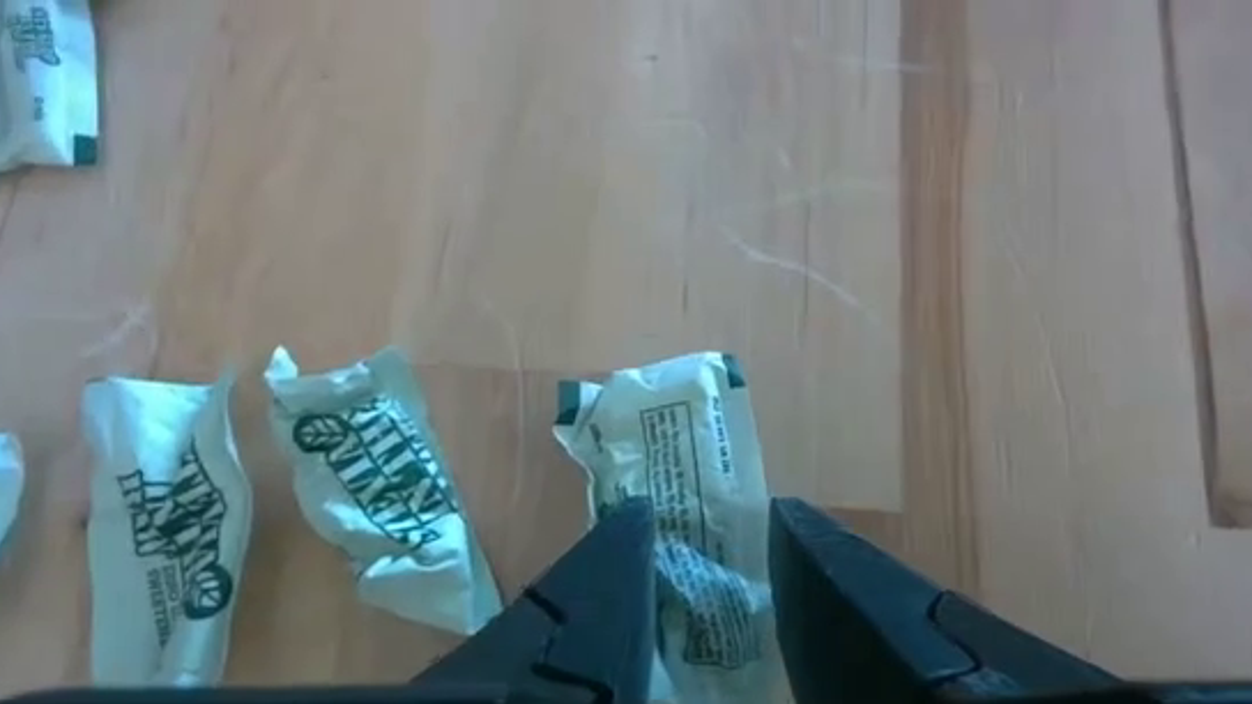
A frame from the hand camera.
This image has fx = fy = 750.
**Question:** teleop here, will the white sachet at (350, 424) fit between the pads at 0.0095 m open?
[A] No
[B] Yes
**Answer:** A

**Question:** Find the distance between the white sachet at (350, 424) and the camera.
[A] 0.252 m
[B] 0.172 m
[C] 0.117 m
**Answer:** C

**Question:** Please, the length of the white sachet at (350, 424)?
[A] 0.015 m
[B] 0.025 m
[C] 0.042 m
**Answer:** C

